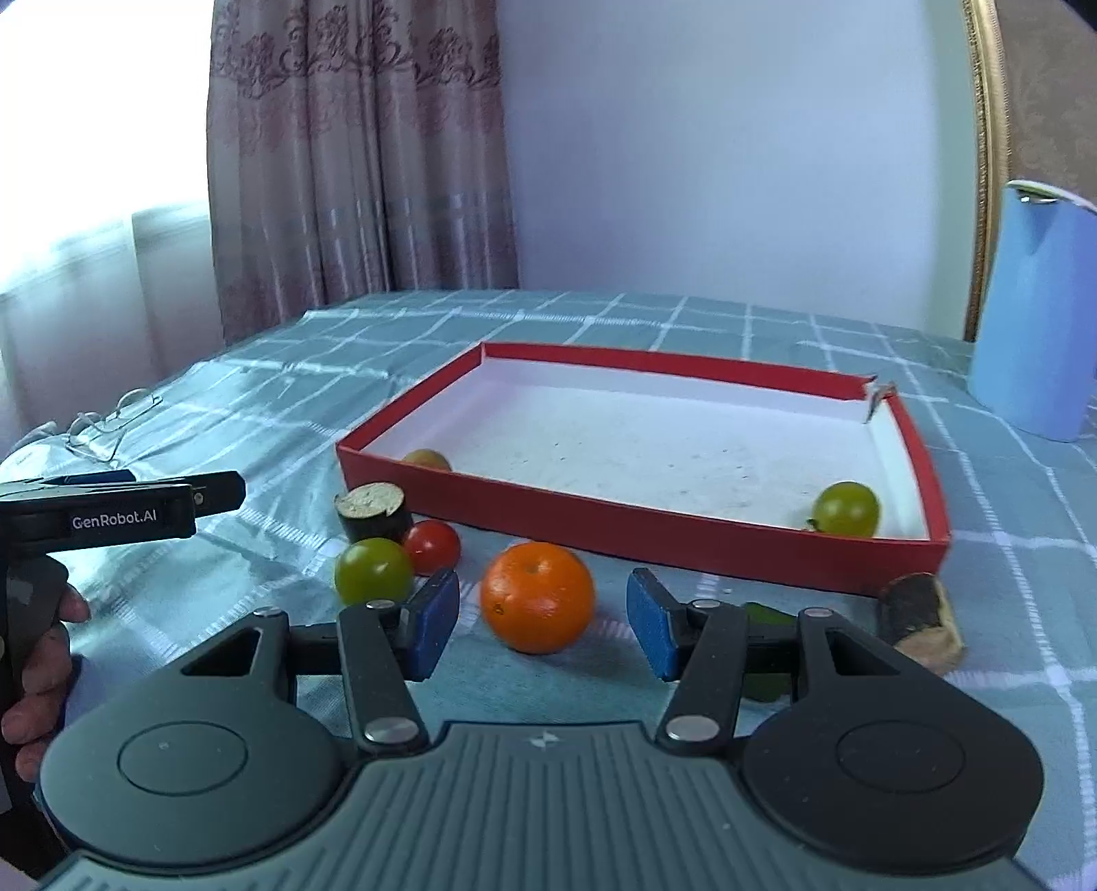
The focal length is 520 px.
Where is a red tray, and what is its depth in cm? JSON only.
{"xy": [686, 532], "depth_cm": 20.7}
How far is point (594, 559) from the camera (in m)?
0.231
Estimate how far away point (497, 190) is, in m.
1.345
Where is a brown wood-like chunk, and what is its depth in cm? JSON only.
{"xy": [923, 621], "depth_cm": 13.9}
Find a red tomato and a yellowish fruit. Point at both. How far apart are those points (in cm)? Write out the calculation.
Red tomato: at (430, 547), depth ≈ 21.7 cm
Yellowish fruit: at (427, 460), depth ≈ 26.3 cm
Gap across the image ≈ 3.9 cm
Depth gap = 26.3 - 21.7 = 4.6 cm
Total distance = √(gap across the image² + depth gap²) = √(3.9² + 4.6²) = 6.0 cm
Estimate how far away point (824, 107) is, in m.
0.774
